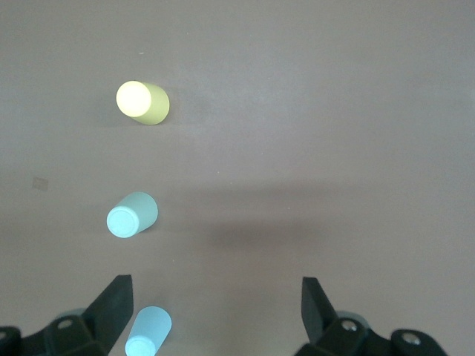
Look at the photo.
How long is it, the light blue cup at (136,213) (cm)?
Answer: 9.9 centimeters
Looking at the picture, what's the actual width of the light blue cup at (136,213) (cm)?
Answer: 6.6 centimeters
How far is the light blue cup at (136,213) from where the picture was taken (cm)?
Answer: 49.0 centimeters
